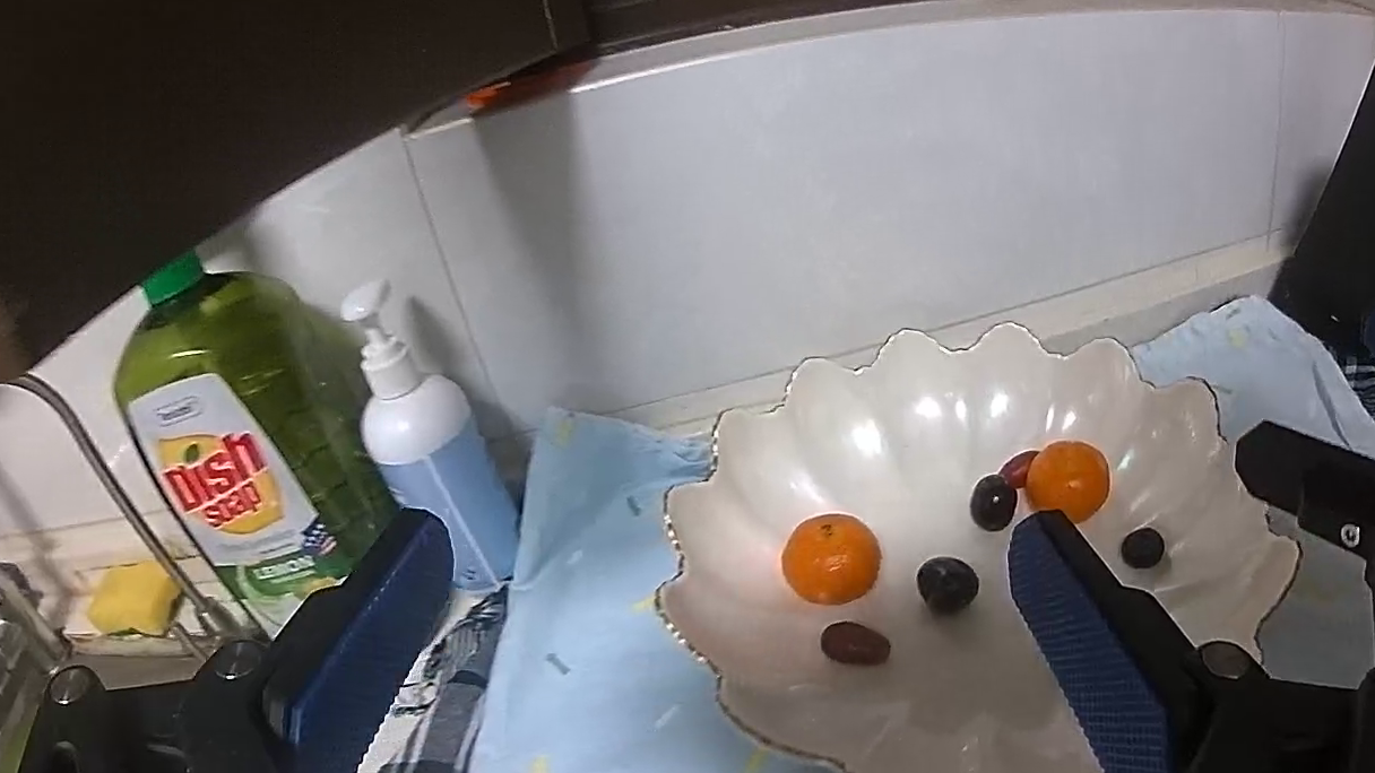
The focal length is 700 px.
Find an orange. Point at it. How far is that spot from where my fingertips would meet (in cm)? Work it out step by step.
Where the fingertips would meet: pixel (728, 499), depth ≈ 13.1 cm
Orange: pixel (829, 557), depth ≈ 30.4 cm
Ahead = object depth - fingertip depth = 30.4 - 13.1 = 17.3 cm
Right of the fingertips ≈ 4.6 cm
Down from the fingertips ≈ 7.5 cm
Total distance = √(ahead² + right² + down²) = √(17.3² + 4.6² + 7.5²) = 19.4 cm
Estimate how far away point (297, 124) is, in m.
0.122
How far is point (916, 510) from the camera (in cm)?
35.8
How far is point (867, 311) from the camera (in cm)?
40.7
